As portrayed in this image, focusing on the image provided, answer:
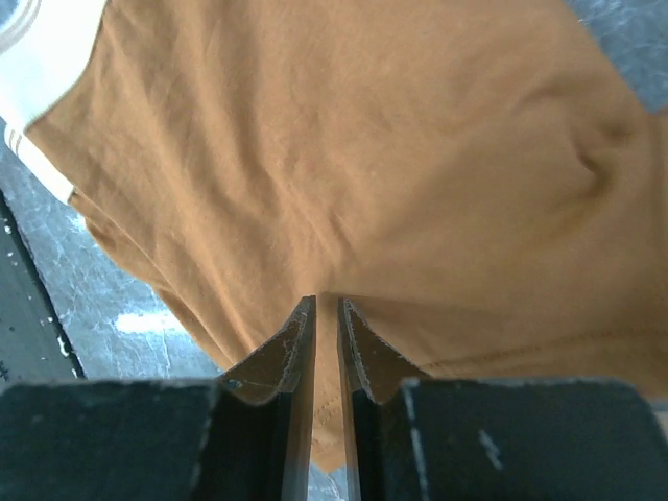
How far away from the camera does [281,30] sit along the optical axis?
124mm

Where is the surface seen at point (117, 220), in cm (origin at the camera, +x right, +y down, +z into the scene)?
(-8.6, -1.2, 16.3)

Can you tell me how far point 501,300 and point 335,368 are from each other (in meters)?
0.070

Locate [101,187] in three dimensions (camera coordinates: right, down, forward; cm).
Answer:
(-9.1, -2.5, 16.0)

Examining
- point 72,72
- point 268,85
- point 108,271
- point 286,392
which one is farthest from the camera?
point 108,271

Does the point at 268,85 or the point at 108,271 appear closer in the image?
the point at 268,85

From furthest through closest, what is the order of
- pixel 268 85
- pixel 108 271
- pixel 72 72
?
pixel 108 271 → pixel 72 72 → pixel 268 85

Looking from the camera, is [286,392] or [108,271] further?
[108,271]

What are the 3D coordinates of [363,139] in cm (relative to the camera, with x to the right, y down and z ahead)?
(1.0, -3.5, 12.9)

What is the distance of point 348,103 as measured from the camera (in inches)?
5.00

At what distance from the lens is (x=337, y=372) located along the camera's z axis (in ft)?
0.541

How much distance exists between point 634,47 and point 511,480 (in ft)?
0.394

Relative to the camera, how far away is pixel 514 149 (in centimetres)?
11.7

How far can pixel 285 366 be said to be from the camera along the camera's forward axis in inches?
3.35

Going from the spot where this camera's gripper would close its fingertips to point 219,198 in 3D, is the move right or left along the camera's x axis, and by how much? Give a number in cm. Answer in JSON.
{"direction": "left", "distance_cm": 3.9}

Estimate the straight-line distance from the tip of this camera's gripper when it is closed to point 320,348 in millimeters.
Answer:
22

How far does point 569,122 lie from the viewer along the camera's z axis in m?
0.111

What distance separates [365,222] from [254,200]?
0.041 metres

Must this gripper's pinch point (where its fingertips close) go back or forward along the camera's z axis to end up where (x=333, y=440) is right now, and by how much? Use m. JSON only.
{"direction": "forward", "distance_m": 0.030}

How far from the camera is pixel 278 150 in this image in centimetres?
13.8

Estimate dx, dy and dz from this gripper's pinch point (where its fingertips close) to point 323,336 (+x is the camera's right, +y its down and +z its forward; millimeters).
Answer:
(-2, 13, 11)

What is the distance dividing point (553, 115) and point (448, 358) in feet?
0.283

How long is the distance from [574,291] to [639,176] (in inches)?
1.46

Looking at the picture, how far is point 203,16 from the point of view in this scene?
0.128 m

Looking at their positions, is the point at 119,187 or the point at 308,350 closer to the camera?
the point at 308,350

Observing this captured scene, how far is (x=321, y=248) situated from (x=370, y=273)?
0.064ft

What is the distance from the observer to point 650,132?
0.109 m
